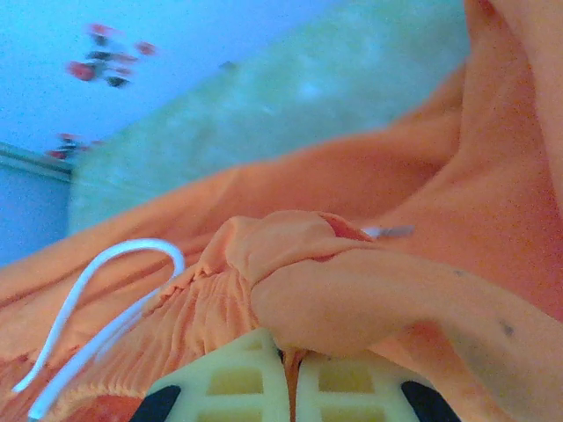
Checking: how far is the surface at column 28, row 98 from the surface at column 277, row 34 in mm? 336
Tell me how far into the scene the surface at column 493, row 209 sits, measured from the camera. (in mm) 180
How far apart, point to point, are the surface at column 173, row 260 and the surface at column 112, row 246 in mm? 41
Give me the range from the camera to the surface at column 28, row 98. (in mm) 442
